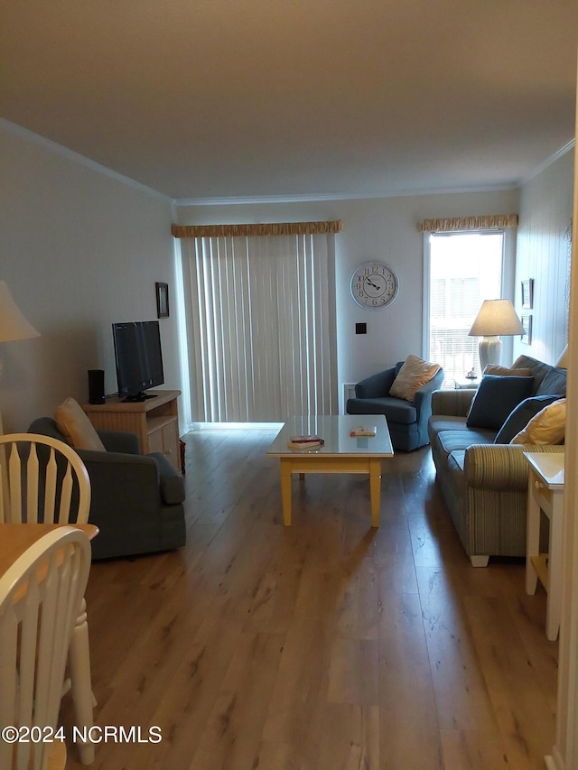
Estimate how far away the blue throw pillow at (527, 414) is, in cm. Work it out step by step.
Endpoints: (495, 443), (552, 395)
Real span ≈ 44.8 cm
Span in pixels = √((552 − 495)² + (443 − 395)²) = 75 px
Focal length ≈ 610 px
Distance = focal length × real span ÷ span in pixels = 610 × 44.8 ÷ 75 = 364.4 cm
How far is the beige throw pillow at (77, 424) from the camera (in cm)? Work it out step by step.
Endpoints: (67, 398), (98, 452)
Real span ≈ 35.7 cm
Span in pixels = √((98 − 67)² + (452 − 398)²) = 62 px
Distance = focal length × real span ÷ span in pixels = 610 × 35.7 ÷ 62 = 351.2 cm
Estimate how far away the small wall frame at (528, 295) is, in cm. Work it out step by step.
Endpoints: (529, 278), (529, 309)
Real span ≈ 28.7 cm
Span in pixels = 309 − 278 = 31 px
Distance = focal length × real span ÷ span in pixels = 610 × 28.7 ÷ 31 = 564.7 cm
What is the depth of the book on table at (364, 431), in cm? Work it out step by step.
Endpoints: (349, 432), (376, 432)
Real span ≈ 18.7 cm
Span in pixels = 376 − 349 = 27 px
Distance = focal length × real span ÷ span in pixels = 610 × 18.7 ÷ 27 = 422.5 cm
